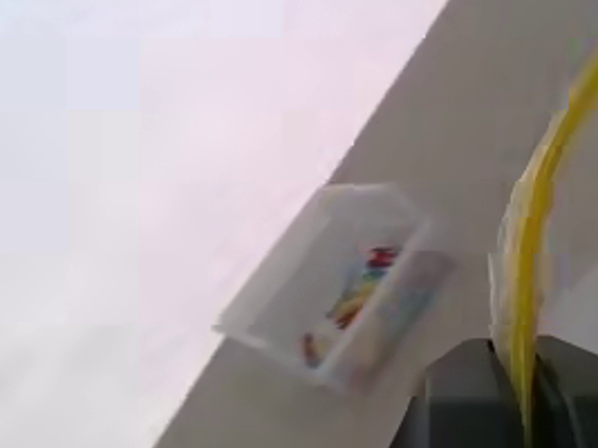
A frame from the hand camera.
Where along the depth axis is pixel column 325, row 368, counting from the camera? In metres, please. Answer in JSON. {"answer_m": 0.463}
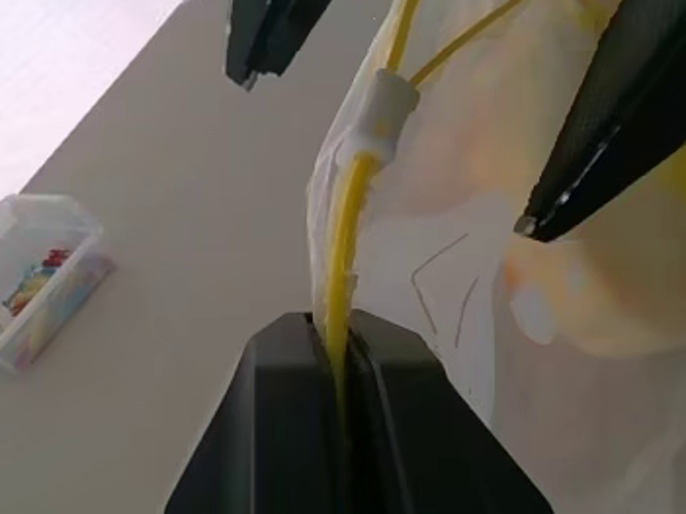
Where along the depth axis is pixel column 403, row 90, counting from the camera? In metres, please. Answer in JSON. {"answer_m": 0.106}
